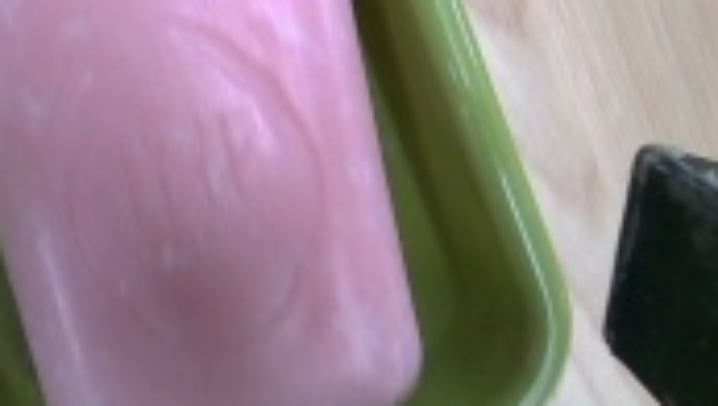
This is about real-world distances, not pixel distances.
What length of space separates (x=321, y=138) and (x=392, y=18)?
24 millimetres

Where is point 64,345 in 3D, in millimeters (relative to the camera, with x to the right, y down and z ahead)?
(-38, 18, 112)

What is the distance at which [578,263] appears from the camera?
173 mm

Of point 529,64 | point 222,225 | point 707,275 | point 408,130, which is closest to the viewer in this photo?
point 707,275

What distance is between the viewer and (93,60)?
10.5cm

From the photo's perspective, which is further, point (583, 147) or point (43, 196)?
point (583, 147)

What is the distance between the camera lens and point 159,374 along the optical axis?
115mm

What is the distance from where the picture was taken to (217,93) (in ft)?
0.36

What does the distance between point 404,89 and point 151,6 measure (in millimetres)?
42

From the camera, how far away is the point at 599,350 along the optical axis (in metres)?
0.18

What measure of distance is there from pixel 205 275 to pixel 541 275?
4.7cm

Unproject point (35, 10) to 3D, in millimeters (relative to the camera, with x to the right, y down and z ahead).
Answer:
(-38, -23, 102)

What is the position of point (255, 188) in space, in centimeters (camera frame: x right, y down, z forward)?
(-1.3, -0.2, 11.3)

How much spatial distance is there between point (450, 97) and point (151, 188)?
0.04 metres

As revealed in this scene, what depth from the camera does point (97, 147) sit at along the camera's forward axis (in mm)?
107

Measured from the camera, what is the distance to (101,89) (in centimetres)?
10.6

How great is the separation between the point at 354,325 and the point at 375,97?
0.129 ft

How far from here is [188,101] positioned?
0.355 feet

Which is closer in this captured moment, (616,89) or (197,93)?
(197,93)

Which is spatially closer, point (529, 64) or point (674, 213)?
point (674, 213)

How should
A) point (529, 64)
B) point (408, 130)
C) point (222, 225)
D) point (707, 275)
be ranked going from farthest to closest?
point (529, 64), point (408, 130), point (222, 225), point (707, 275)

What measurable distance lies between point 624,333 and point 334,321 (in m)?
0.04

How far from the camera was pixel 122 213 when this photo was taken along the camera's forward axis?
109 mm
